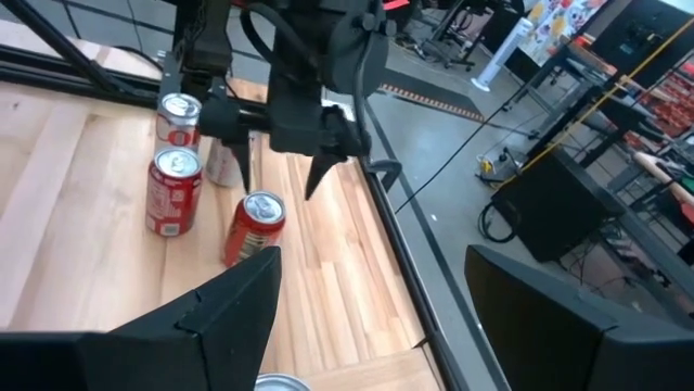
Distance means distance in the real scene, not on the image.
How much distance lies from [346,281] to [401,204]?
66.17 inches

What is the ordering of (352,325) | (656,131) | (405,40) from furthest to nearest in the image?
1. (405,40)
2. (656,131)
3. (352,325)

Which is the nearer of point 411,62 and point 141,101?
point 141,101

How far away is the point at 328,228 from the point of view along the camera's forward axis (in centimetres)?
63.8

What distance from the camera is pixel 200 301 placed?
0.069 meters

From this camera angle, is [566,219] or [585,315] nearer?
[585,315]

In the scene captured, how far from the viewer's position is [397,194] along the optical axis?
7.461ft

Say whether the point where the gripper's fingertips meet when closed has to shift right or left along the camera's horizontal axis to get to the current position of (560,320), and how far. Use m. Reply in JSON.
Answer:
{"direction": "right", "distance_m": 0.030}

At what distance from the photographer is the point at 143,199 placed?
0.521m

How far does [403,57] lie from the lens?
416.7 cm

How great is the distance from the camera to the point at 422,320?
1.899ft

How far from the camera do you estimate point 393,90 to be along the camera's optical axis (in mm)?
3319

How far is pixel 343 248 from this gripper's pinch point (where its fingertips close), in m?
0.519

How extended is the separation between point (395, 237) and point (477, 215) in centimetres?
203.4

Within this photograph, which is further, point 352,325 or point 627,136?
point 627,136

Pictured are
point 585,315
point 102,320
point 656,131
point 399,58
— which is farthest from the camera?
point 399,58

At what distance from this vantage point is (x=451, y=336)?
5.512 ft

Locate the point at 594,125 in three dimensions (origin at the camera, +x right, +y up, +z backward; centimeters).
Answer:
(215.8, 62.6, -299.9)

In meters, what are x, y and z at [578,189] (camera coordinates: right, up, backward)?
(1.458, 0.054, -2.170)

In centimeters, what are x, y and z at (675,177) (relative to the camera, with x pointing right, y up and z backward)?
(201.0, 12.6, -211.5)

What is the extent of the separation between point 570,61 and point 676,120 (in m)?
1.546

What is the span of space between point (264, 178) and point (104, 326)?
1.122 feet

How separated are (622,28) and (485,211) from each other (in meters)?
1.598

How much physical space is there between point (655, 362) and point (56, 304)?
1.655ft

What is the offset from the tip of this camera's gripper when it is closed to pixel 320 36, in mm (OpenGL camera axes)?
(-30, 153, -183)

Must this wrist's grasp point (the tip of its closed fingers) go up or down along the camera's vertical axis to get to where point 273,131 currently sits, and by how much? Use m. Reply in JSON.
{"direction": "up", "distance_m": 0.080}

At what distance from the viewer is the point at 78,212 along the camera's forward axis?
466mm
